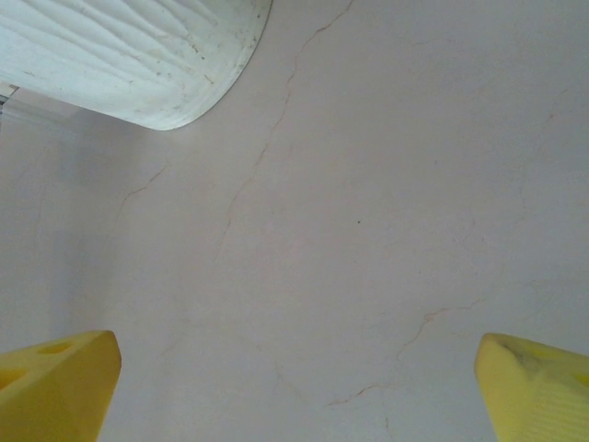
point 541,303 z-depth: 16.5 cm.
point 211,269 distance from lens: 29.2 cm.
point 147,206 range from camera: 35.5 cm.
viewer distance to point 566,147: 16.9 cm.
nearer the camera, point 325,413 or point 525,317: Point 525,317.
direct distance point 566,147–point 525,317: 8.2 cm.
measured depth of point 570,270: 16.1 cm.
